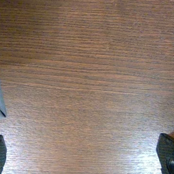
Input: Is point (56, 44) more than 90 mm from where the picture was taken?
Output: yep
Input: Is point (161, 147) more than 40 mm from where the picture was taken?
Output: yep
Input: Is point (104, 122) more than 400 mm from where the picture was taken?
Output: nope
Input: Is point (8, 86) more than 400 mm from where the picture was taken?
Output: nope
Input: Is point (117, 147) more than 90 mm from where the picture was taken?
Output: yep
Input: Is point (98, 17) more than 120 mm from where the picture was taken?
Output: yep
